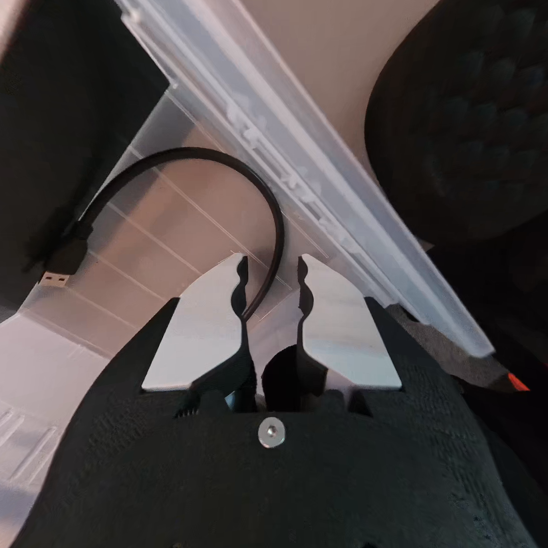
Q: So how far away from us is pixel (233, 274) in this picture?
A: Approximately 10.7 cm.
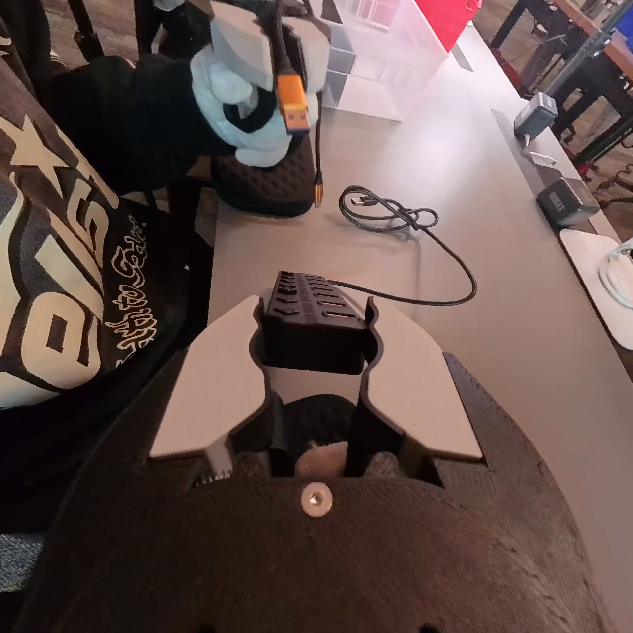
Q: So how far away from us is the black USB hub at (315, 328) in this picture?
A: Approximately 10.8 cm.
